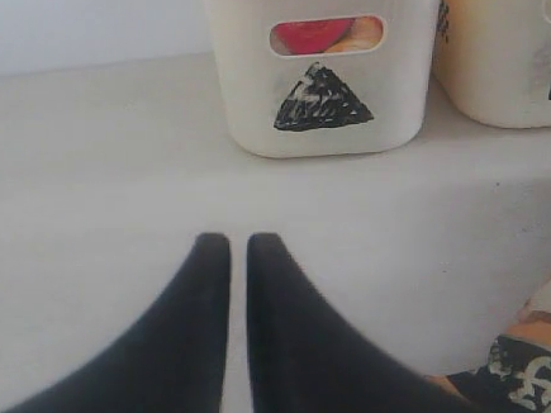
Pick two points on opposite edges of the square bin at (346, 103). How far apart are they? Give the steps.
Physical size ≈ 15.8 cm
Edge pixels: (210, 35), (436, 22)
Size in the image = √((436 − 210)² + (35 − 22)²) = 226 px
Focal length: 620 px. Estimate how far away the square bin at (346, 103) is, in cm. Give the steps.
Distance from the camera = focal length × physical size / size in the image = 620 × 15.8 / 226 = 43.3 cm
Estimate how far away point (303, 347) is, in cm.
7.3
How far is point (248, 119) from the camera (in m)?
0.47
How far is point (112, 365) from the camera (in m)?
0.07
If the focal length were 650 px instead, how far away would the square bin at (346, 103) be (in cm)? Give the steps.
Distance from the camera = focal length × physical size / size in the image = 650 × 15.8 / 226 = 45.4 cm
